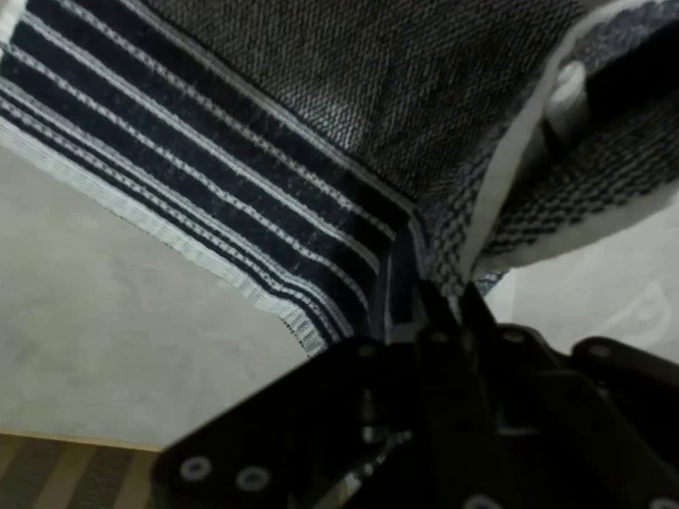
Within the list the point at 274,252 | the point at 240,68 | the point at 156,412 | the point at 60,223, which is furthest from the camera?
the point at 156,412

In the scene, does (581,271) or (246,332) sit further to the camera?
(246,332)

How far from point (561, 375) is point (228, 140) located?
229 millimetres

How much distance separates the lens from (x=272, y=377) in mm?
381

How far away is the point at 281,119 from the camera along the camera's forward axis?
279 millimetres

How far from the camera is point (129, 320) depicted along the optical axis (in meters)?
0.366

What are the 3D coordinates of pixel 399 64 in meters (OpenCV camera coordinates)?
(0.030, -0.095, 0.260)

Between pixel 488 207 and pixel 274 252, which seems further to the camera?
pixel 274 252

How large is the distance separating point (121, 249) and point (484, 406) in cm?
30.2

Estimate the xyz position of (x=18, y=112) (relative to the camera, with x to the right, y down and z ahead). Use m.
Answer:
(-0.173, -0.077, 0.286)

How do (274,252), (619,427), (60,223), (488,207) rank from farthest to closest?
(60,223) > (274,252) > (488,207) > (619,427)

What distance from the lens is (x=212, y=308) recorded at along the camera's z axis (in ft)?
1.172

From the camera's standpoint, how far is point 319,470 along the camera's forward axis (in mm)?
106

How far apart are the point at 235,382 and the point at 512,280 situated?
211 mm

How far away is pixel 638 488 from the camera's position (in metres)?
0.071

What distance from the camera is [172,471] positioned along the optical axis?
84 millimetres

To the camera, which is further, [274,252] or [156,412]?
[156,412]

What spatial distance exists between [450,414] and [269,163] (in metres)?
0.220

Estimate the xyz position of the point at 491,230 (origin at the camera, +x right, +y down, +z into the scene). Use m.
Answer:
(0.047, -0.008, 0.159)

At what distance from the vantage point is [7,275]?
357 mm

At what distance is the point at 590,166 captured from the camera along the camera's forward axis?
0.159m

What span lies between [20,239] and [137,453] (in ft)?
0.695

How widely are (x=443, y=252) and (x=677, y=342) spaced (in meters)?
0.279
